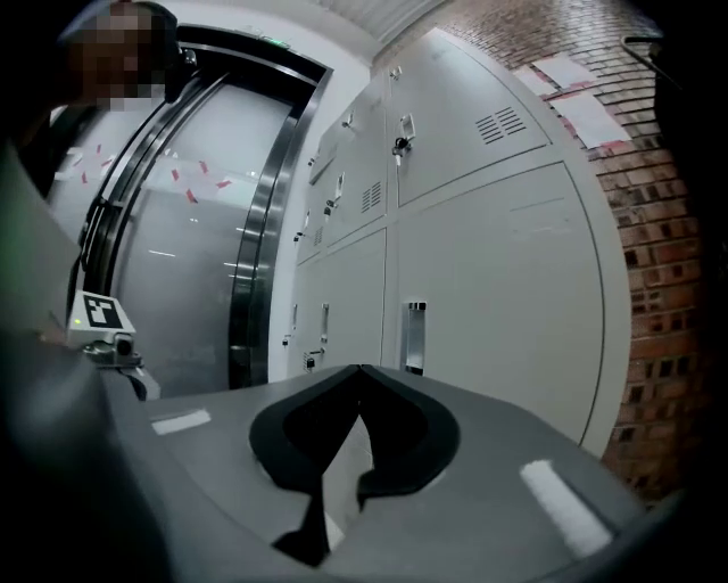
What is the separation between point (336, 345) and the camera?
428 mm

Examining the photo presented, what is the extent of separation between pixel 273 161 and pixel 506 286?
3.985 ft

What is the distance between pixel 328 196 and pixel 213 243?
61.7cm

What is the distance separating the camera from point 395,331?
11.25 inches

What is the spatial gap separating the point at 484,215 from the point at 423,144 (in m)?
0.231

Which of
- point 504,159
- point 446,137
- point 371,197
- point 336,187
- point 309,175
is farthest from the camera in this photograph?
point 309,175

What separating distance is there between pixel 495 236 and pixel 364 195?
354 mm

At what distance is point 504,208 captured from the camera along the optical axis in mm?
171

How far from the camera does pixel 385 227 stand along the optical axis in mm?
349

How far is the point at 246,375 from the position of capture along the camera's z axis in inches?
26.24

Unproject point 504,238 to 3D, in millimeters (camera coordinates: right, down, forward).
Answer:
(171, -60, 171)

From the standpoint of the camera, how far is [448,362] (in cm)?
20.4

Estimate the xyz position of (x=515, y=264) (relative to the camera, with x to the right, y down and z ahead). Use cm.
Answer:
(17.4, -2.6, 15.8)

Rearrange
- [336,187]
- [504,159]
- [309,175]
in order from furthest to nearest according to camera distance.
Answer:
[309,175] > [336,187] > [504,159]

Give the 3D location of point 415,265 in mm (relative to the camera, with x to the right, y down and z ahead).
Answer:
(85, -36, 274)

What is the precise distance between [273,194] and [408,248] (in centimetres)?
87.2

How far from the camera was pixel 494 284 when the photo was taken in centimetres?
17.6

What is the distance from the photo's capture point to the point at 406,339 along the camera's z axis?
265 mm

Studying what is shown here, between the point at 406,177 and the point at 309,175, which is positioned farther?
the point at 309,175

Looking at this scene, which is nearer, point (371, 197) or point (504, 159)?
point (504, 159)

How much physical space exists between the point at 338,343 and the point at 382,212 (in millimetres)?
331

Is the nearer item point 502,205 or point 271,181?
point 502,205

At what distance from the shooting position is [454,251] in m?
0.223
